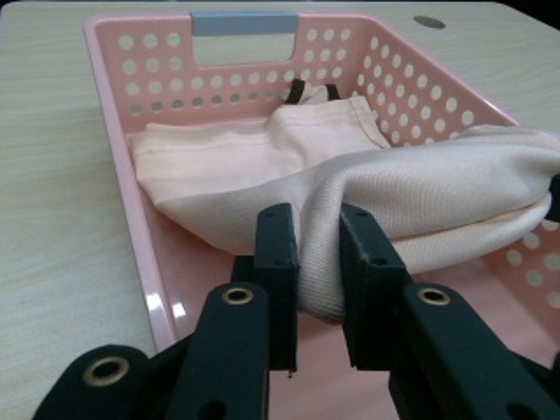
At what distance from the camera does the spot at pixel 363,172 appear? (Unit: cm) ~10.9 cm
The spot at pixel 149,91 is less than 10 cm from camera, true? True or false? false
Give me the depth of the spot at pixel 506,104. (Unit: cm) ~41.7 cm
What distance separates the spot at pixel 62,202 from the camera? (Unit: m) ~0.234 m
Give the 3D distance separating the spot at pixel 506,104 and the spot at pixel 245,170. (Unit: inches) ~12.8 in
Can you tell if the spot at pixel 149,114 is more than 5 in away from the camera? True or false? true
